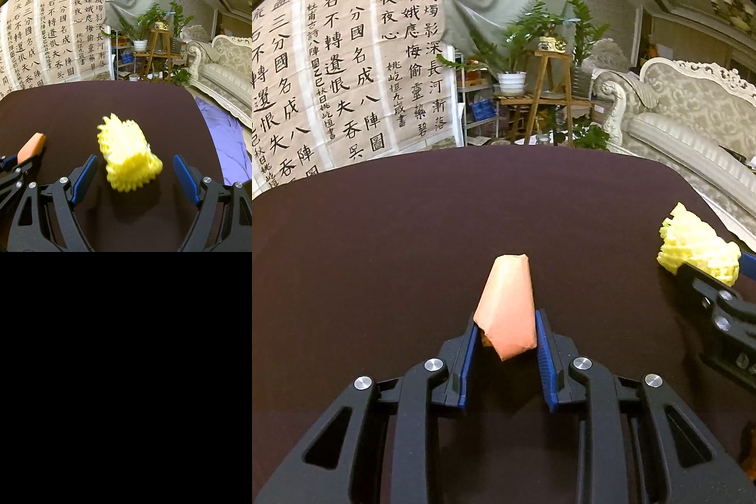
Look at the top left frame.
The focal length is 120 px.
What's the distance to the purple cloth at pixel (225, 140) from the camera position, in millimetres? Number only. 836
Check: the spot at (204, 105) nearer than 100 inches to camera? Yep
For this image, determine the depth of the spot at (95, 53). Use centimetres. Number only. 92.4
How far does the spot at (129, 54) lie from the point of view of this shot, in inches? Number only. 51.3
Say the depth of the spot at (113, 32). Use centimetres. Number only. 97.2
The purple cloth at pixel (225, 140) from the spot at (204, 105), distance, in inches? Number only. 20.9
